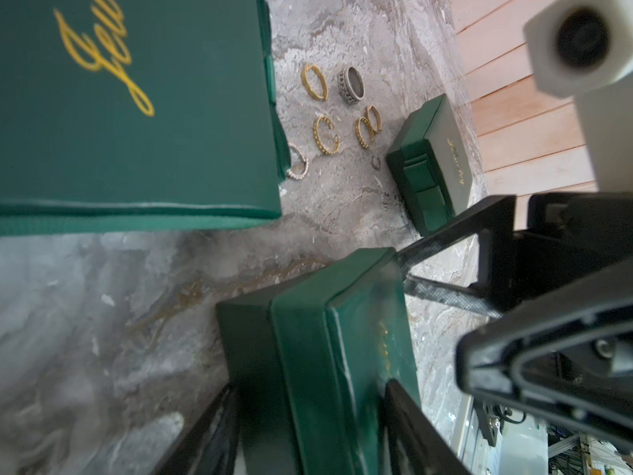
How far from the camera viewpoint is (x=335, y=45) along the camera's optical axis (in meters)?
0.18

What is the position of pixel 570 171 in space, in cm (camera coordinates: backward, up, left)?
(-49.9, 11.3, -46.6)

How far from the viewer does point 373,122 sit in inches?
8.11

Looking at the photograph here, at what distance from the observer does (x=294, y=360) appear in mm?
76

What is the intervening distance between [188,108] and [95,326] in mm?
60

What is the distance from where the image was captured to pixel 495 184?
56.9cm

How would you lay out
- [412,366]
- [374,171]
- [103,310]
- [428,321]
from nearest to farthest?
1. [103,310]
2. [412,366]
3. [374,171]
4. [428,321]

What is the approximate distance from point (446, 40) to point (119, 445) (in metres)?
0.54

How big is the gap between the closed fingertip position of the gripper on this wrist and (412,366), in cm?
5.5

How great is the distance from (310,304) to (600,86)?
11.7 cm

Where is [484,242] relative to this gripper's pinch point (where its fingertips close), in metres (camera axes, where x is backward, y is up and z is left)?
(-0.051, 0.049, -0.093)

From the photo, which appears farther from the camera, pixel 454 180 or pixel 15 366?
pixel 454 180

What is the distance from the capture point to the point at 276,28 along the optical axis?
139 millimetres

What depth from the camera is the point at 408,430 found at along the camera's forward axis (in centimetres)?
7.2

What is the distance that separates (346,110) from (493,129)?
497mm

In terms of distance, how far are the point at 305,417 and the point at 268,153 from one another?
72 mm

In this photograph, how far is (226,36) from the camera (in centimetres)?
7.3

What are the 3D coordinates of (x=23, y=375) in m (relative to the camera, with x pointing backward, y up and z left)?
(-0.060, -0.031, 0.069)

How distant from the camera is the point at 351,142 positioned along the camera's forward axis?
0.587 ft

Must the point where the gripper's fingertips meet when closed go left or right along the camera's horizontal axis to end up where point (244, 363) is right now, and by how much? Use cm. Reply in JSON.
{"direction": "left", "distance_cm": 2.2}

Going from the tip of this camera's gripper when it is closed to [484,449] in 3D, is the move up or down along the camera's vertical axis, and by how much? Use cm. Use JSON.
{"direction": "down", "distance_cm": 17.9}

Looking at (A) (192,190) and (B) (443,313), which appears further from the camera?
(B) (443,313)

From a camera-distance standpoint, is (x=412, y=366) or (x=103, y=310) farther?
(x=412, y=366)

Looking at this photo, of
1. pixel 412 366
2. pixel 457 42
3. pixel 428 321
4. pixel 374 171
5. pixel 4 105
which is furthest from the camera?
pixel 457 42

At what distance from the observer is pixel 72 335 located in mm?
68

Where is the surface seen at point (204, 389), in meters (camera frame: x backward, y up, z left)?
(-0.090, -0.049, 0.039)
